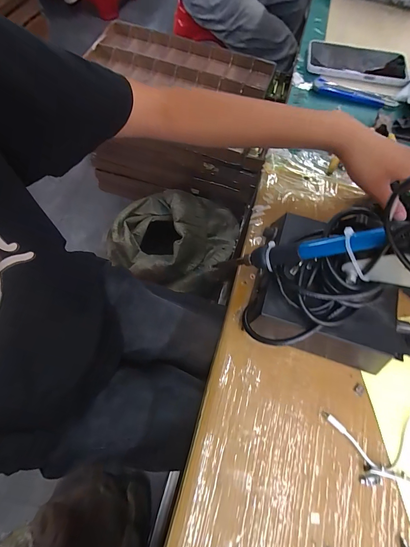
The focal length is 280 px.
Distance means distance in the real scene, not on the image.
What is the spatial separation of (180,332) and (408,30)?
2.499 ft

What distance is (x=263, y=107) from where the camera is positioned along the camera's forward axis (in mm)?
309

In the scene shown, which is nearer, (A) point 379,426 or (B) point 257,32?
(A) point 379,426

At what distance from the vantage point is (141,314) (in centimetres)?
47.5

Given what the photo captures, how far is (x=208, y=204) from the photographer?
108.0 cm

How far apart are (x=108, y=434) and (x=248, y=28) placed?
1.327m

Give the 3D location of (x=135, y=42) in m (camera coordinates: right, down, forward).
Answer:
(-0.257, -0.854, 1.020)

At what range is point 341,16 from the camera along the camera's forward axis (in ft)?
1.920

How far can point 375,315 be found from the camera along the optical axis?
0.883 feet

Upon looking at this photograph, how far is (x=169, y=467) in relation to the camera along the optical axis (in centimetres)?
39.9

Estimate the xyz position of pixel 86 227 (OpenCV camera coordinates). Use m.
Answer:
(-0.487, -0.192, 1.156)

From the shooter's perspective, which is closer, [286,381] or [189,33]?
[286,381]

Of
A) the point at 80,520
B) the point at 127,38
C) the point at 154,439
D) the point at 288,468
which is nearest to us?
the point at 288,468

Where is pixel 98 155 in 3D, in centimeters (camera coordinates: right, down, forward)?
(-41.3, -45.8, 108.0)

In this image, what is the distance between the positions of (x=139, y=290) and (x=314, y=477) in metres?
0.340

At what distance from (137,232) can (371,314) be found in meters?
0.808

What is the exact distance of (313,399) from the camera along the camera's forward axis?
0.291 meters

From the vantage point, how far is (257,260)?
280 millimetres

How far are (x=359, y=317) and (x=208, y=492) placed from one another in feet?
0.680

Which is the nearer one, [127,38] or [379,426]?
[379,426]

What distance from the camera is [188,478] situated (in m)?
0.268

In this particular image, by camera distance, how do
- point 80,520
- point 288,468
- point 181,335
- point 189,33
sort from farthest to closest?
point 189,33 → point 80,520 → point 181,335 → point 288,468

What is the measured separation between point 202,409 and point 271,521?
10.5 cm
